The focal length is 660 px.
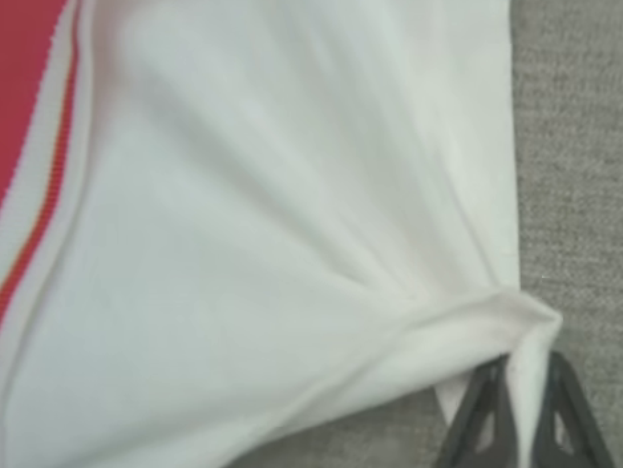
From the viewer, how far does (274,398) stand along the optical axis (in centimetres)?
10.8

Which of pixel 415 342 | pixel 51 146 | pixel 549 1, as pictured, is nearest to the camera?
pixel 415 342

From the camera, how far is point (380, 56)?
0.392ft

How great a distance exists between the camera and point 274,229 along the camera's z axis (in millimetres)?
119

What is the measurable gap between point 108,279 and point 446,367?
0.211 ft

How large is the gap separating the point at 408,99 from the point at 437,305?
38 millimetres

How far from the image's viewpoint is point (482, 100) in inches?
4.55

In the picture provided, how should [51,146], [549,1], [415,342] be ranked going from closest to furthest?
[415,342] → [549,1] → [51,146]

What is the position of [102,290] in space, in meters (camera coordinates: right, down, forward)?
(-0.035, 0.010, 0.128)

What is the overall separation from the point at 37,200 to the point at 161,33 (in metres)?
0.039

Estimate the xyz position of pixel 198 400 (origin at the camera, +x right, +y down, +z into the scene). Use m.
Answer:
(-0.018, 0.027, 0.113)

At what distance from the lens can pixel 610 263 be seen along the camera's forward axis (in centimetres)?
10.1

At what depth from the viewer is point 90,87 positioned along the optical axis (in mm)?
142

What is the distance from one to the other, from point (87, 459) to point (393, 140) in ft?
0.244

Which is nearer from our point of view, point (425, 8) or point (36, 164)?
point (425, 8)

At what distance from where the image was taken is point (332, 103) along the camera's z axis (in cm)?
12.2

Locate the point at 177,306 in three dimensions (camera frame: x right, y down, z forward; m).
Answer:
(-0.022, 0.013, 0.121)

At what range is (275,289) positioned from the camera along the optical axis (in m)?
0.115

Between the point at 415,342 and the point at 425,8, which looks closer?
the point at 415,342

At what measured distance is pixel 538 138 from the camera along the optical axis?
0.113m

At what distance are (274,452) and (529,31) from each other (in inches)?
3.50

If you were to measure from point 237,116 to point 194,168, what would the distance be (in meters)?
0.012

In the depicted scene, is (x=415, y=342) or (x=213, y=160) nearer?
(x=415, y=342)
